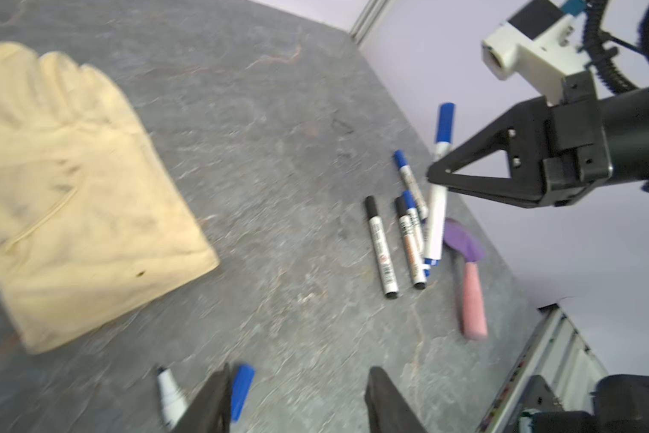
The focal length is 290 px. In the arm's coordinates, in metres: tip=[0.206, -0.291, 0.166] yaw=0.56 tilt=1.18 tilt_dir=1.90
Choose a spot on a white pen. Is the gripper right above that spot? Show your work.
White pen: pixel (174, 403)
Spot straight below the gripper: (185, 428)
Error right in the image ≈ -0.013 m
Error up in the image ≈ 0.012 m
Image right, in the arm's axes = (cos(yaw), sin(yaw)) = (cos(0.56), sin(0.56)) = (0.847, 0.531)
Image up, in the arm's axes = (-sin(yaw), cos(yaw)) = (-0.531, 0.847)
Move = error right × image right + error up × image up = -0.013 × (0.847, 0.531) + 0.012 × (-0.531, 0.847) = (-0.017, 0.003) m
Target = tip + move = (0.206, -0.291) + (-0.017, 0.003) = (0.189, -0.288) m
Distance to move = √((-0.017)² + 0.003²) = 0.017 m
Lined up (within 0.02 m)? 0.017 < 0.02, so yes
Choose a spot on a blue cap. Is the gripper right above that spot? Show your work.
Blue cap: pixel (442, 127)
Spot straight below the gripper: (185, 428)
Error right in the image ≈ 0.145 m
Error up in the image ≈ 0.201 m
Image right, in the arm's axes = (cos(yaw), sin(yaw)) = (cos(0.56), sin(0.56)) = (0.847, 0.531)
Image up, in the arm's axes = (-sin(yaw), cos(yaw)) = (-0.531, 0.847)
Move = error right × image right + error up × image up = 0.145 × (0.847, 0.531) + 0.201 × (-0.531, 0.847) = (0.016, 0.247) m
Target = tip + move = (0.206, -0.291) + (0.016, 0.247) = (0.222, -0.044) m
Distance to move = √(0.016² + 0.247²) = 0.248 m
Lined up (within 0.02 m)? 0.248 ≥ 0.02, so no
